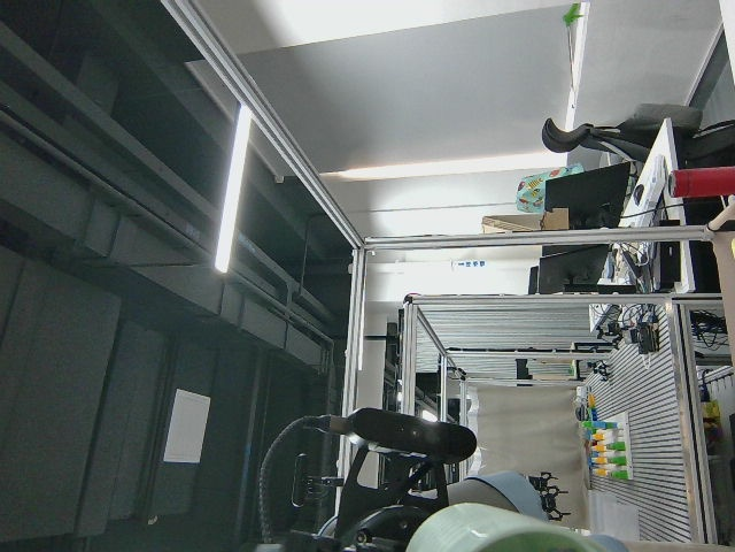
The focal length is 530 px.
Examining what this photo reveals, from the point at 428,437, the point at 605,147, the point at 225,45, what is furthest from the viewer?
the point at 605,147

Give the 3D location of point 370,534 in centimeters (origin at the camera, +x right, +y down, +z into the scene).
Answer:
(0.2, 15.5, 31.6)

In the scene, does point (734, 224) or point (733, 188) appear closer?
point (734, 224)

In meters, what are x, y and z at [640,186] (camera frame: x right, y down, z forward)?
(1.155, -0.369, 2.244)

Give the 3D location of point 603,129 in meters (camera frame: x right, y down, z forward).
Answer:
(1.069, -0.655, 2.400)

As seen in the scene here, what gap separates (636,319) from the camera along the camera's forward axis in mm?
2073

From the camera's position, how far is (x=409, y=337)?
205.7 centimetres

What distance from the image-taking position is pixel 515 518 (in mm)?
237

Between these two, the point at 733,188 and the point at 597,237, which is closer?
the point at 733,188

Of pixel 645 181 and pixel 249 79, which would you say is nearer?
pixel 249 79

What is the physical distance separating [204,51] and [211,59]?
0.018 meters

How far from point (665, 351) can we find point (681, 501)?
0.469 meters

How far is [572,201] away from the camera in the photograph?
211.5 centimetres

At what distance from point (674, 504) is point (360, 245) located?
1.324 m

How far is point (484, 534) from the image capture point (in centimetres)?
22.6

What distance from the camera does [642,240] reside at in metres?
1.315

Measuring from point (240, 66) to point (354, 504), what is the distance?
0.702 metres

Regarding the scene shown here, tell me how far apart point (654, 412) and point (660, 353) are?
26.4 centimetres

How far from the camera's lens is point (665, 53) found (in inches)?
120.00

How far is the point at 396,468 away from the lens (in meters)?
0.382

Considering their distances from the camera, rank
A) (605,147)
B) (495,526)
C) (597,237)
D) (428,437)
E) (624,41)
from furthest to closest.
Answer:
(624,41) > (605,147) > (597,237) > (428,437) > (495,526)

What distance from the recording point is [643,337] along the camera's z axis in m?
1.926

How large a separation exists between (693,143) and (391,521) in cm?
249.3
